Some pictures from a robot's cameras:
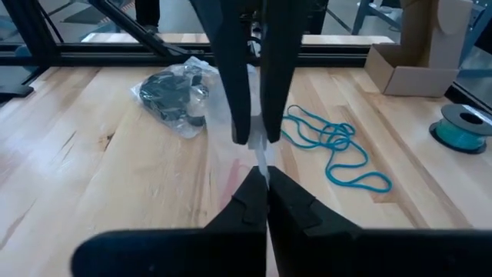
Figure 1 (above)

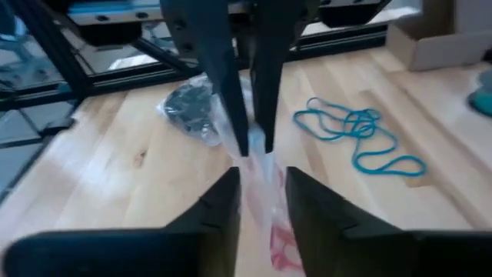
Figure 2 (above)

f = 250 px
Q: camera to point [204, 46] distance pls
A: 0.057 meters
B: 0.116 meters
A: B
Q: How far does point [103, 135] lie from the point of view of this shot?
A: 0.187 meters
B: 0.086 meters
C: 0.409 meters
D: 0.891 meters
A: C
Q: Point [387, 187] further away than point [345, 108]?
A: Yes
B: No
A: B
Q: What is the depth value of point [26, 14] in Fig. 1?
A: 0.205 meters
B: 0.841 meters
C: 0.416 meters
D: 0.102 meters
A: C
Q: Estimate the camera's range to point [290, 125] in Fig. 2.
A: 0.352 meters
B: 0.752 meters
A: A
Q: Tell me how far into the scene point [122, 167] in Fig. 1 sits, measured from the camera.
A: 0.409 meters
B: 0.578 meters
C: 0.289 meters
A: C
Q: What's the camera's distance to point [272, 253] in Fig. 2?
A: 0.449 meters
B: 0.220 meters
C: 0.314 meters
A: B
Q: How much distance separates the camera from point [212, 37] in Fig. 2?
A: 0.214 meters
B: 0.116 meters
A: B
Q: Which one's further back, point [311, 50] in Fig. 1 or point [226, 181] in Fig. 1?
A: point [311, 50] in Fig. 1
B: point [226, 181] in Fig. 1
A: A
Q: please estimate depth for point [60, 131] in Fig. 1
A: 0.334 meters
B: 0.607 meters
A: A
